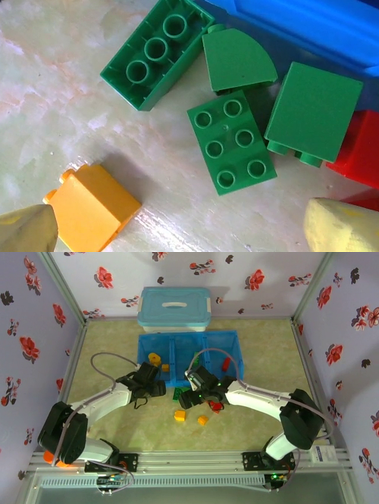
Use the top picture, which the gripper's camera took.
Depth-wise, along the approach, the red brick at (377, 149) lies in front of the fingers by 1.5 inches.
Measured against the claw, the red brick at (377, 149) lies right.
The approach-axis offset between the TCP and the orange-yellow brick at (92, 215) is 1.8 inches.
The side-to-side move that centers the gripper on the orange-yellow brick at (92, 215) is 1.7 inches to the left.
